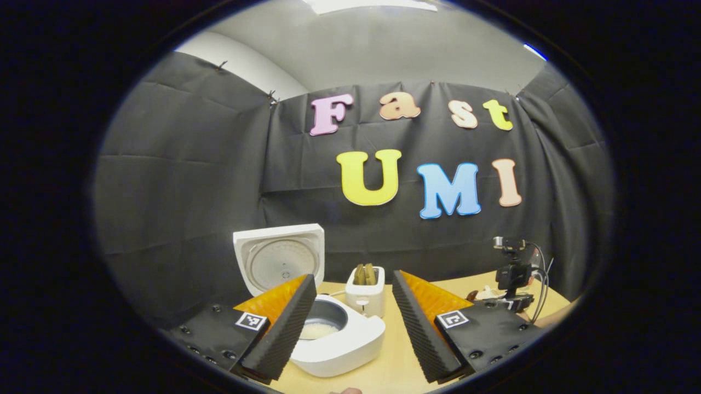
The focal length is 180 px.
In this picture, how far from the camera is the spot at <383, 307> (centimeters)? Depth: 54.4 centimeters.
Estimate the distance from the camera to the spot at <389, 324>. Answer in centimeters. Depth: 48.6 centimeters.
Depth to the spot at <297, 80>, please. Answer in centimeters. Its depth is about 210.2 centimeters.
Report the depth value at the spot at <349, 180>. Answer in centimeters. Roughly 96.3 centimeters.
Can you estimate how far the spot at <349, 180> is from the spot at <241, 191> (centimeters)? Estimated: 65.3 centimeters.
